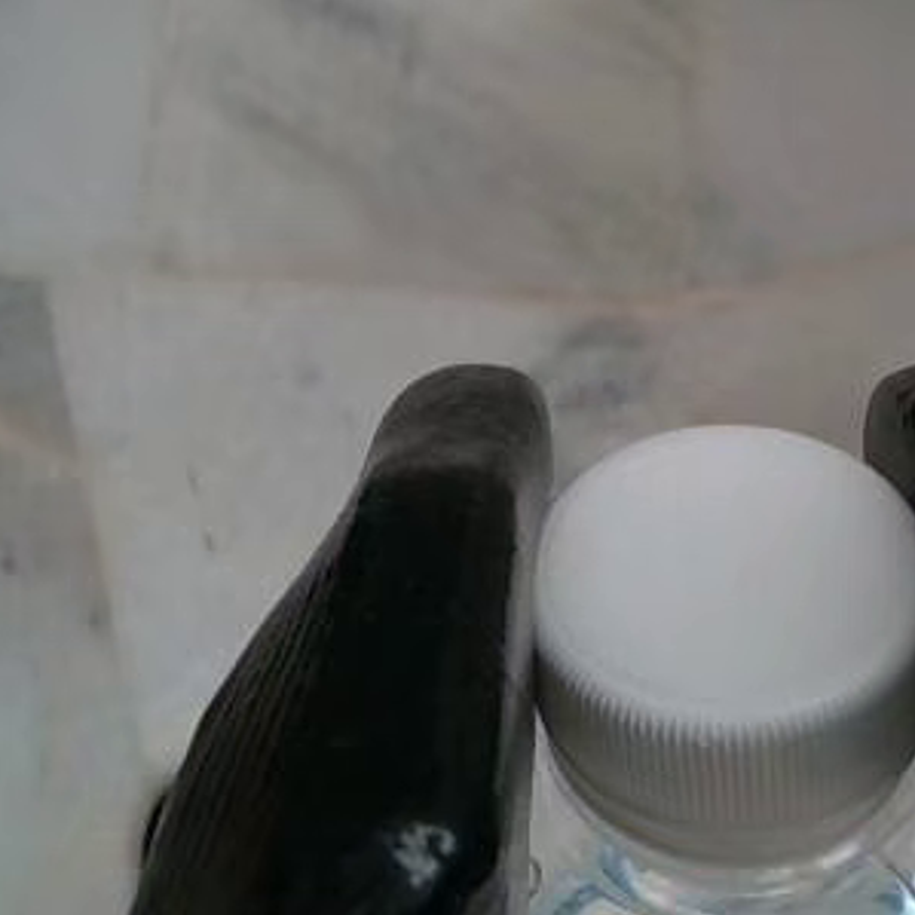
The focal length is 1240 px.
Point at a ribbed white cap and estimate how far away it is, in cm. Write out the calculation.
Location: (735, 589)
Edges: (735, 429), (735, 864)
Size in pixels = 864 - 429 = 435 px
Physical size ≈ 2.9 cm
Distance from the camera = focal length × physical size / size in pixels = 1240 × 2.9 / 435 = 8.3 cm
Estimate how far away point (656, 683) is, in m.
0.075
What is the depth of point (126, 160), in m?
0.704
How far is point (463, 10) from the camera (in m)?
0.759
